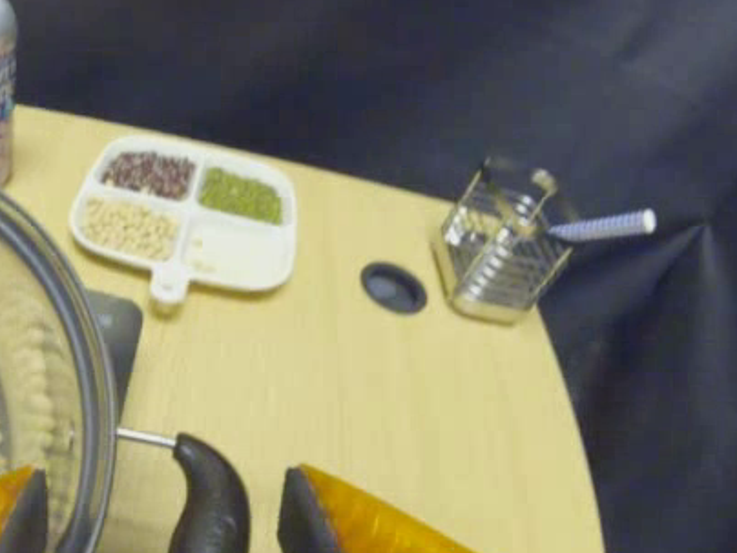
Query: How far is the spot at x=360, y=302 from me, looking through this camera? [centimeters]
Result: ~41.2 centimeters
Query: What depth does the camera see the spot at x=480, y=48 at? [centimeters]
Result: ~57.1 centimeters
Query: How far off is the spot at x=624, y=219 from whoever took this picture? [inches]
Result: ~14.3 inches
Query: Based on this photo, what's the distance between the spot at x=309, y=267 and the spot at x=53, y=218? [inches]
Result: ~7.4 inches
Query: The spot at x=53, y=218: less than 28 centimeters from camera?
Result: Nope
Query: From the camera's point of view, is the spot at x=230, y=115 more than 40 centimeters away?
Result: Yep
